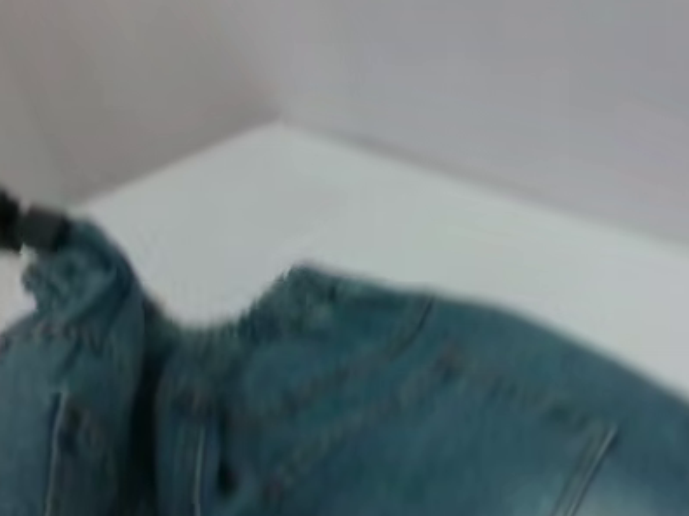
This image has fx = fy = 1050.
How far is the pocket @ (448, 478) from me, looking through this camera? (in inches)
~17 inches
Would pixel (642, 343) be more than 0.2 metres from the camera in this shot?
Yes
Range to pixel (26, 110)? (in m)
~1.28 metres
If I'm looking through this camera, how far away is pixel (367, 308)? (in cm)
~56 centimetres
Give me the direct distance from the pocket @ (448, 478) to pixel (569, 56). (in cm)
~25 centimetres
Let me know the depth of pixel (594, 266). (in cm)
~55 centimetres
